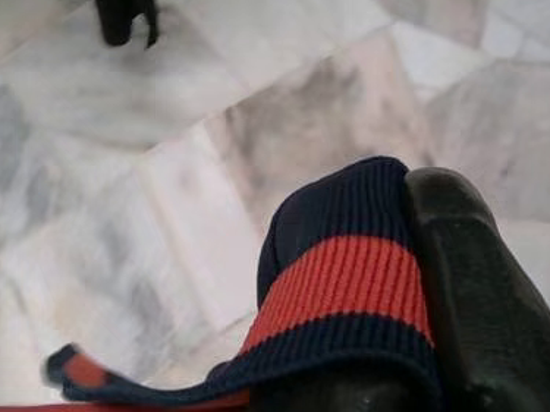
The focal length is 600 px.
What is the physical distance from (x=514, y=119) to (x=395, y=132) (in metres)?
0.208

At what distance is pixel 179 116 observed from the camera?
3.201ft

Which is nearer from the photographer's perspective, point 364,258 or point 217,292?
point 364,258

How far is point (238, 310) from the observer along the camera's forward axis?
0.836 m

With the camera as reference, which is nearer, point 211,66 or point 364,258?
point 364,258

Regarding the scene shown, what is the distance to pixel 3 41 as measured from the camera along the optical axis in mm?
1040

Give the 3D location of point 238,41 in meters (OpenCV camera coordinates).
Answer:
(-0.061, -0.284, 1.045)

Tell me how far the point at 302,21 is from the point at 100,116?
388 millimetres

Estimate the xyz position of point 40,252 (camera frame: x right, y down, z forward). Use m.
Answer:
(-0.335, 0.068, 0.877)

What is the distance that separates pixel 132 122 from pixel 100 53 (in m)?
0.151

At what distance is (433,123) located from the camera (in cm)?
97.3

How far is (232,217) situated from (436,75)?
437 mm

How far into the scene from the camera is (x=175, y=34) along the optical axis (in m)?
1.051

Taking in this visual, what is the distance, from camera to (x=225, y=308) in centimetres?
83.7

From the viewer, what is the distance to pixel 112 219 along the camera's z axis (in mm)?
899

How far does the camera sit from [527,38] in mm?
1056

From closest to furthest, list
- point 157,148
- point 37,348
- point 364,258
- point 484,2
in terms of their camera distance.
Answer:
1. point 364,258
2. point 37,348
3. point 157,148
4. point 484,2

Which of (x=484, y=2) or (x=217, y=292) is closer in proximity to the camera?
(x=217, y=292)

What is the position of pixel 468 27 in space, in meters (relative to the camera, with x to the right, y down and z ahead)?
(0.354, -0.327, 1.067)

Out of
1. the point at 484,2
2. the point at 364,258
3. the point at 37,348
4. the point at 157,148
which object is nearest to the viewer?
the point at 364,258

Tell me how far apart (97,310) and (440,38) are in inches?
28.91

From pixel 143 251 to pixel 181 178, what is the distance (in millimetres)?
130

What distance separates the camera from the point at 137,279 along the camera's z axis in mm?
857
